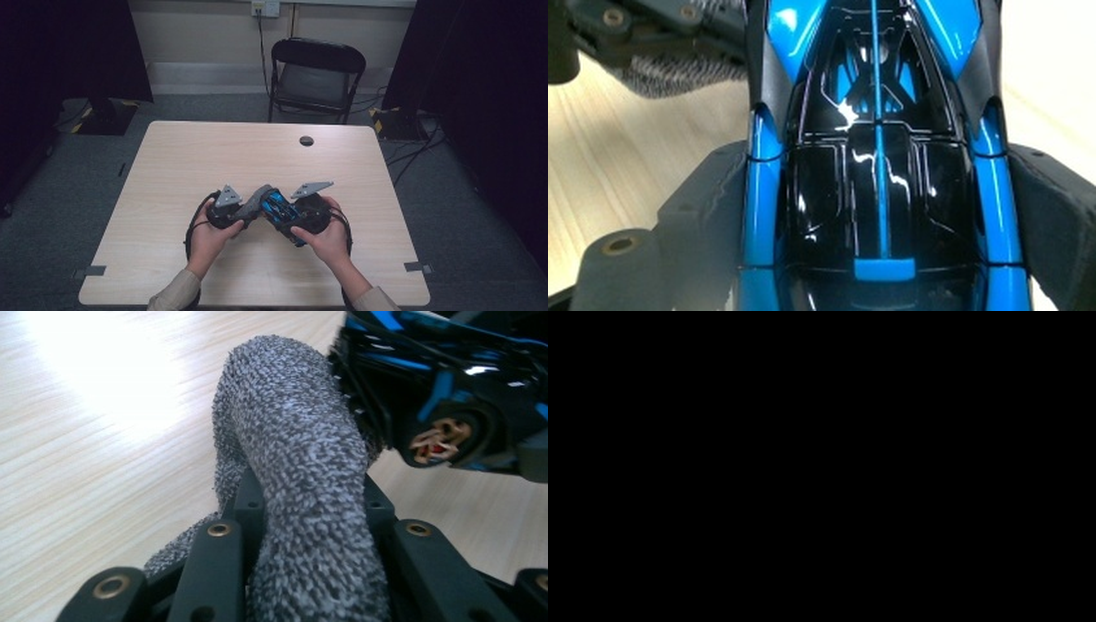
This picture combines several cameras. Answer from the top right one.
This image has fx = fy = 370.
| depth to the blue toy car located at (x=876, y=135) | 3.2 in |
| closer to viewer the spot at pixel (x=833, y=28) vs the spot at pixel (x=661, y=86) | the spot at pixel (x=833, y=28) |
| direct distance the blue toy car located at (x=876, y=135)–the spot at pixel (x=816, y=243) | 1.0 in |
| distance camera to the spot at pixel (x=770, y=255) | 3.1 in |
